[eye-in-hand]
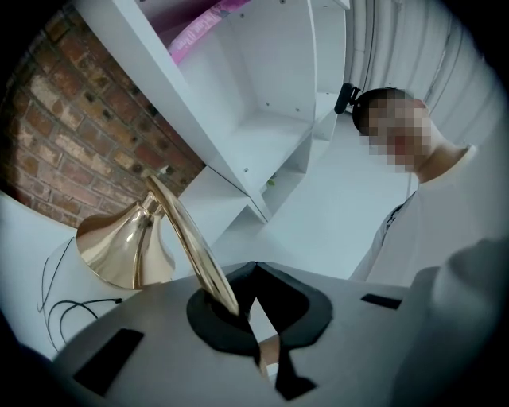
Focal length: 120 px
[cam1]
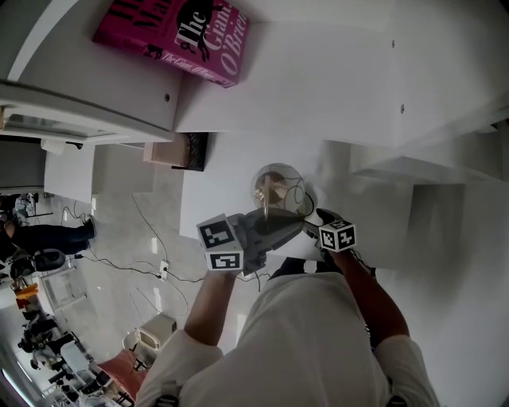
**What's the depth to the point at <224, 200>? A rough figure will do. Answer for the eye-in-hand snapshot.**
Around 325 mm.

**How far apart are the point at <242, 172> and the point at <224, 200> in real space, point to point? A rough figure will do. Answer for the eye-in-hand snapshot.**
Around 116 mm.

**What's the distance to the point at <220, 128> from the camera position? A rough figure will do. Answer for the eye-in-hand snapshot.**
Around 371 mm.

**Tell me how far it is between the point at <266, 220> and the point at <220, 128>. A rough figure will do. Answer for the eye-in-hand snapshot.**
Around 411 mm.

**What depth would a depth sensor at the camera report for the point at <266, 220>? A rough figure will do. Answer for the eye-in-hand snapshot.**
Around 528 mm.

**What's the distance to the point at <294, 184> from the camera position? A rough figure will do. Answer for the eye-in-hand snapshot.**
Around 588 mm.

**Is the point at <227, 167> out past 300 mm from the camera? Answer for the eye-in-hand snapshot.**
No.

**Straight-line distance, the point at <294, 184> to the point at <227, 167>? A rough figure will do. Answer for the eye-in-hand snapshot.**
Around 451 mm.

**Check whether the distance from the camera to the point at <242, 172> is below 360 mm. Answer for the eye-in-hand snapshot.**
Yes.

